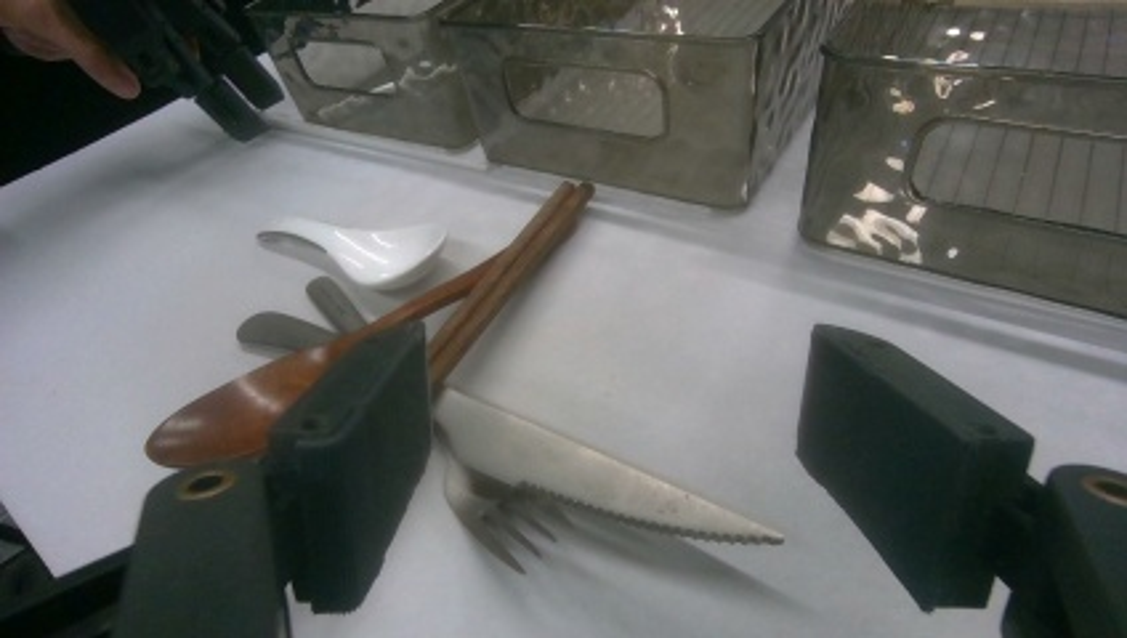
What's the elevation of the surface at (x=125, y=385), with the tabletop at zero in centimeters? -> Relative to the tabletop, the height of the surface at (x=125, y=385) is 0.0 centimeters.
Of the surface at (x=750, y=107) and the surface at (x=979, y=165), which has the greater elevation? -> The one that's higher is the surface at (x=750, y=107).
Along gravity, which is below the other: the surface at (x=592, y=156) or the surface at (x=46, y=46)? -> Of the surface at (x=592, y=156) and the surface at (x=46, y=46), the surface at (x=592, y=156) is lower.
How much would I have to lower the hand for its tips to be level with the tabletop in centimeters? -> To bring its tips level with the tabletop, the hand must descend 7.9 centimeters.
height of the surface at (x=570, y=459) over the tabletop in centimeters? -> Measured up from the tabletop, the surface at (x=570, y=459) is at 1.7 centimeters.
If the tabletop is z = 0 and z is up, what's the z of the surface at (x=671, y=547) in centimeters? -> Measured up from the tabletop, the surface at (x=671, y=547) is at 0.0 centimeters.
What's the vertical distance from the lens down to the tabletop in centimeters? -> The lens's height over the tabletop is 16.5 centimeters.
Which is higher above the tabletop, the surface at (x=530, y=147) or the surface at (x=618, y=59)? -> Of the surface at (x=530, y=147) and the surface at (x=618, y=59), the surface at (x=618, y=59) is higher.
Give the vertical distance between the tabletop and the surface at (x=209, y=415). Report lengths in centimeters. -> Measured up from the tabletop, the surface at (x=209, y=415) is at 3.1 centimeters.
